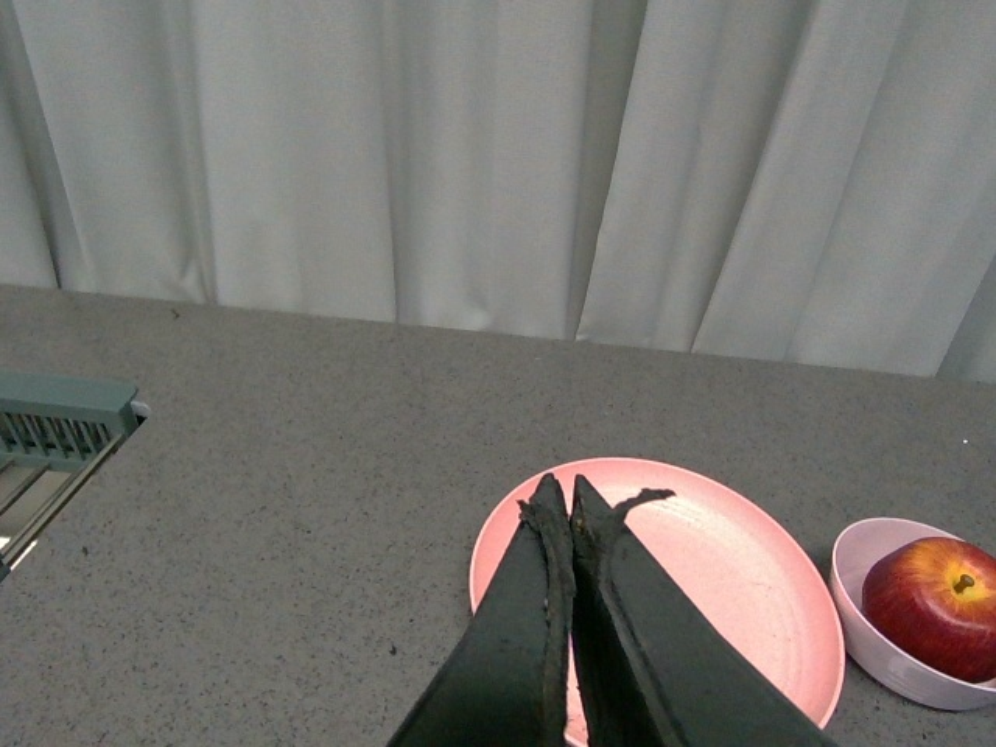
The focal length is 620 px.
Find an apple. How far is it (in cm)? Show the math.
Position in the image: (928, 595)
Opposite edges: (929, 537), (929, 665)
Size in pixels = 665 - 537 = 128 px
Real size ≈ 7.3 cm
Depth = focal length × real size / size in pixels = 620 × 7.3 / 128 = 35.4 cm
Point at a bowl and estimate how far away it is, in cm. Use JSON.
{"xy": [866, 540], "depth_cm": 42.4}
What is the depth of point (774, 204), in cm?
57.0
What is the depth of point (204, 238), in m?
0.69
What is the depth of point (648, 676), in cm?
6.3
